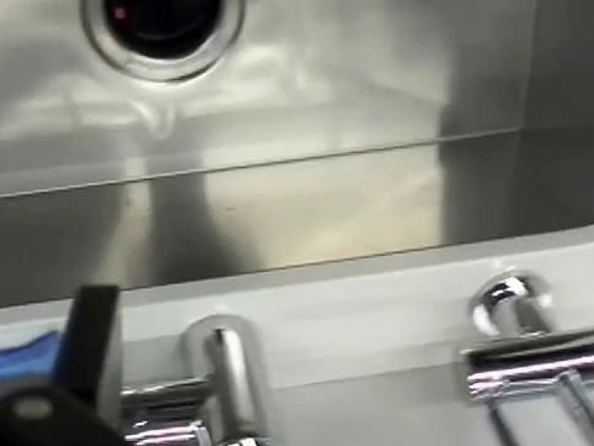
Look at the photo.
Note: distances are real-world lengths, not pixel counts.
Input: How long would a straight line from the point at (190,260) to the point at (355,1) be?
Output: 23.2 centimeters
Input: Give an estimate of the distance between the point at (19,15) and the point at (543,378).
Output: 43.6 centimeters
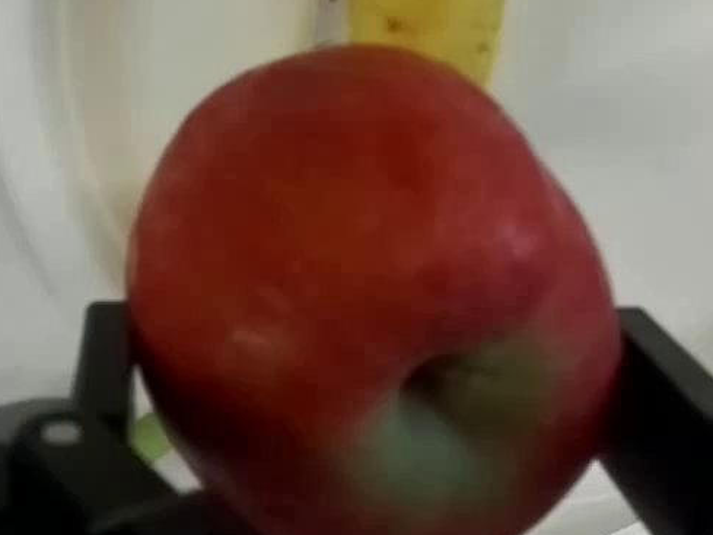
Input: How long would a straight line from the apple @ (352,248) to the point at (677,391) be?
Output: 5.0 centimeters
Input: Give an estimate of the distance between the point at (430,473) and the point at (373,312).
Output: 2.3 centimeters
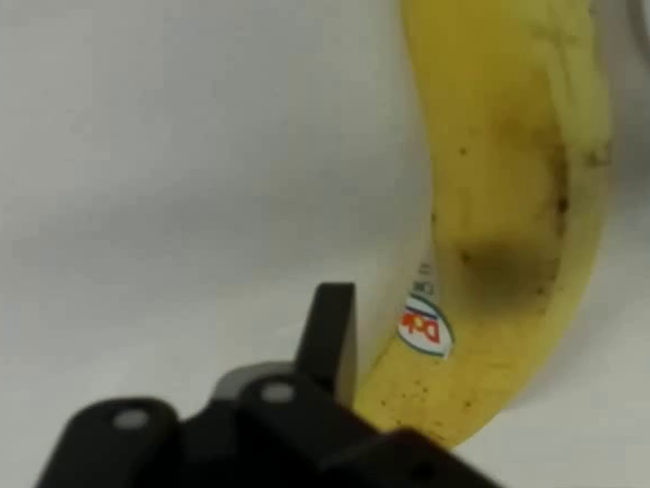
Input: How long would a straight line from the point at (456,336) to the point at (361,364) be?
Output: 5.3 centimeters
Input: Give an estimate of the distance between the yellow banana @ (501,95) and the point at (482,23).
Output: 1.3 centimeters
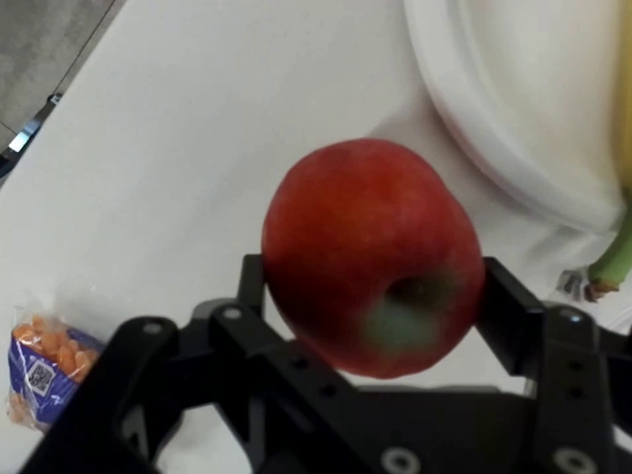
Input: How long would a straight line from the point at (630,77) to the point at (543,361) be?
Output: 11.6 centimeters
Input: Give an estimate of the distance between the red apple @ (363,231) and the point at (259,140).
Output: 8.7 centimeters
